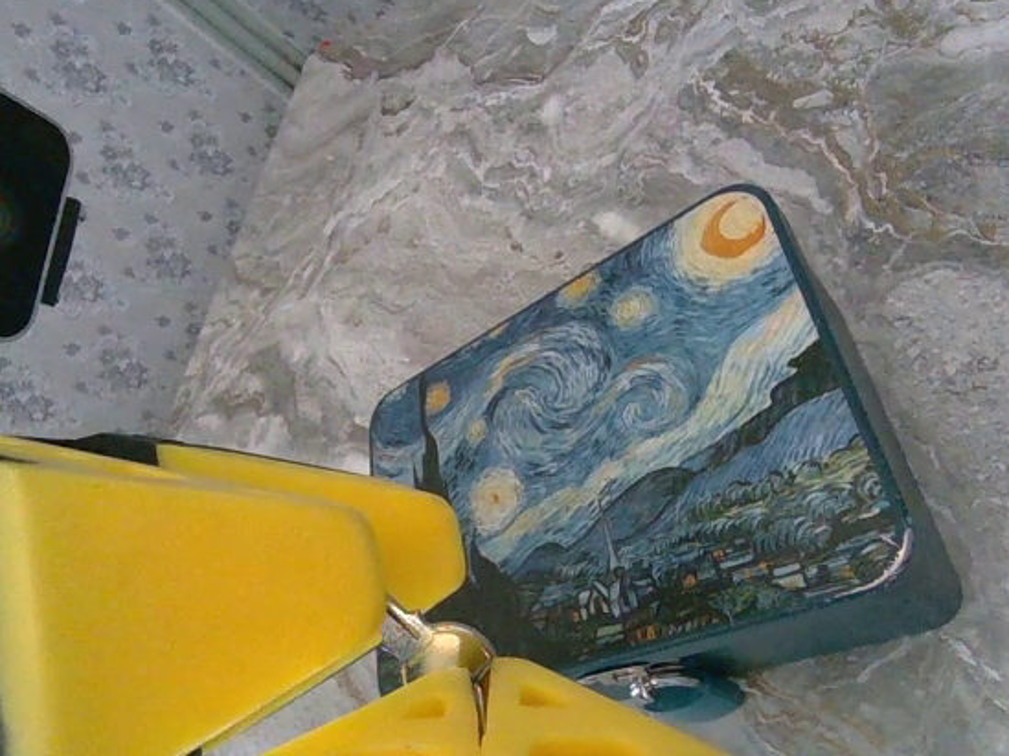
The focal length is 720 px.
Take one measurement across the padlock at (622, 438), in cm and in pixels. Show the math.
Physical size ≈ 15.3 cm
Edge pixels: (555, 289), (740, 700)
Size in the image = √((740 − 555)² + (700 − 289)²) = 451 px
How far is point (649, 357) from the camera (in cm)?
21.8
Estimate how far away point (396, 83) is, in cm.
55.8
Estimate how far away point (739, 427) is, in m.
0.191
